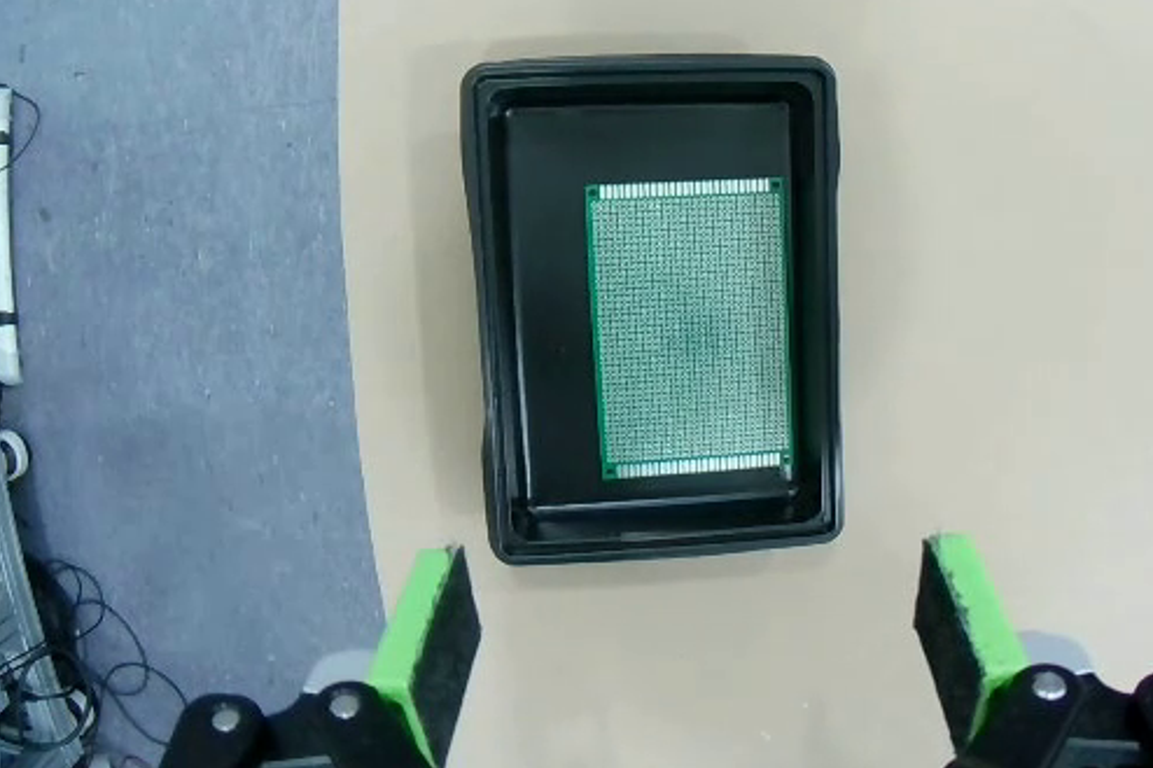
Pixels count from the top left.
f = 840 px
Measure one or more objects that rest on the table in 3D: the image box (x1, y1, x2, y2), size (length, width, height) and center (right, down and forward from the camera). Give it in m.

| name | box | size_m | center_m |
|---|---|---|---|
| black plastic object | [462, 56, 843, 565] | [0.190, 0.139, 0.032] | [0.030, -0.028, 0.320] |

